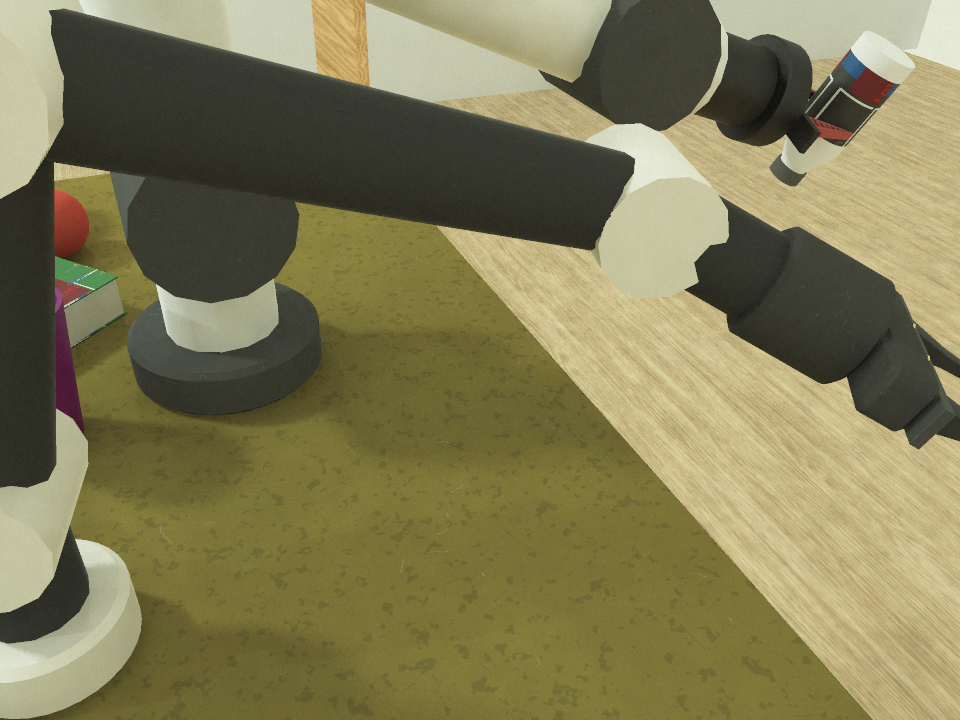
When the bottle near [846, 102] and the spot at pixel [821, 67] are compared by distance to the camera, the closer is the bottle near [846, 102].
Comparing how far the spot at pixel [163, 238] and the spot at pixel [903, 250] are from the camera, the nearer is the spot at pixel [163, 238].
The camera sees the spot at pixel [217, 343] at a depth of 570 millimeters.
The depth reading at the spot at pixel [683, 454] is 1981 millimeters.
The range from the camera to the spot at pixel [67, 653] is 383 millimeters.
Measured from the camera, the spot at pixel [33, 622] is 382 millimeters away.
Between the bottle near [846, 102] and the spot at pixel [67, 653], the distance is 680 millimeters.
